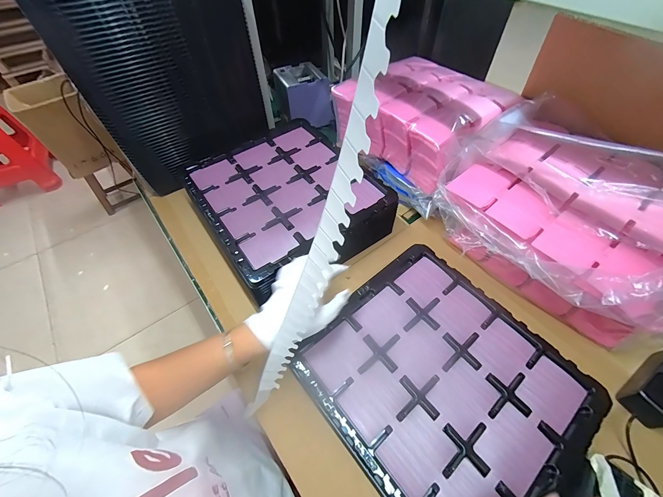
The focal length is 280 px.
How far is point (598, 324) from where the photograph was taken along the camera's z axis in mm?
478

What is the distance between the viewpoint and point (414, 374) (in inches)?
17.44

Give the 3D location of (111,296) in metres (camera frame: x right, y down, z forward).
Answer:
(-1.168, 0.253, 1.510)

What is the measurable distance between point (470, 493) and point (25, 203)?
2.382 metres

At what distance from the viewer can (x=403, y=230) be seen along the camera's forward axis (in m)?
0.645

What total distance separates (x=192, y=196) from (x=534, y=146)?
680mm

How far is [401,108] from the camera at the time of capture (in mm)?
569

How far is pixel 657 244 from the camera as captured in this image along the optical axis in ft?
1.244

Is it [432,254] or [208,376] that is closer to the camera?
[208,376]

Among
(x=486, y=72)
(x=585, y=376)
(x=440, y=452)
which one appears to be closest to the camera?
(x=440, y=452)

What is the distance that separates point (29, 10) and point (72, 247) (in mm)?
1377

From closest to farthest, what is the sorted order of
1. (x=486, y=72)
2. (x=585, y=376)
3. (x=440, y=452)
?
(x=440, y=452) → (x=585, y=376) → (x=486, y=72)

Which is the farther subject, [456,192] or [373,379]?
[456,192]

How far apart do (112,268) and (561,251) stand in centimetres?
188.7

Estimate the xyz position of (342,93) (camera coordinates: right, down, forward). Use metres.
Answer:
(0.024, -0.346, 0.635)

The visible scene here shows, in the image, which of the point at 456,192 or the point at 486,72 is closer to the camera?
the point at 456,192

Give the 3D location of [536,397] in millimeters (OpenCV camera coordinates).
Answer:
(305, 222, 423)

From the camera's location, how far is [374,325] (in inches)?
19.17

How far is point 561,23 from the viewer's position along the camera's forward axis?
483 millimetres

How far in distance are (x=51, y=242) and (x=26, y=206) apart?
34.8cm

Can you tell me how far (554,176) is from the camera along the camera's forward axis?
495 millimetres

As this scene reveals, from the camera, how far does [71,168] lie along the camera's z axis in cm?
140.7

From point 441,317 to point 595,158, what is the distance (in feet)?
1.307
